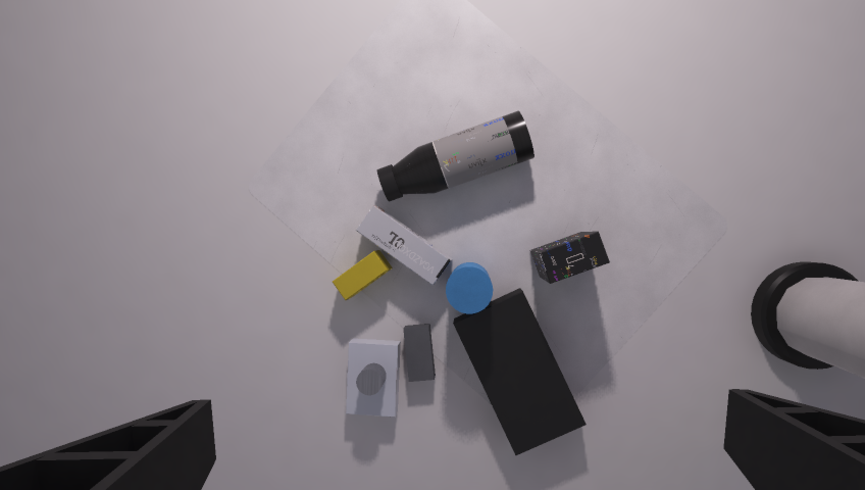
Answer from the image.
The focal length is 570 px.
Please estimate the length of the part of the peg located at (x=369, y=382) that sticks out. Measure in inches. 1 inch
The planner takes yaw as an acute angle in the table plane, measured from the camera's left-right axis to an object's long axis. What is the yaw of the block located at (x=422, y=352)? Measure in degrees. 84°
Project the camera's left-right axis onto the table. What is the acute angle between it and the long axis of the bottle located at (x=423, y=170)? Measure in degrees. 19°
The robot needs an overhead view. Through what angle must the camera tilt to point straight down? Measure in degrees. 4°
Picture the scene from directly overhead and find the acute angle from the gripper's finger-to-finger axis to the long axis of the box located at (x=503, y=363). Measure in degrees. 65°
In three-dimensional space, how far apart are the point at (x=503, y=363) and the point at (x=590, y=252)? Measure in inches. 5 inches
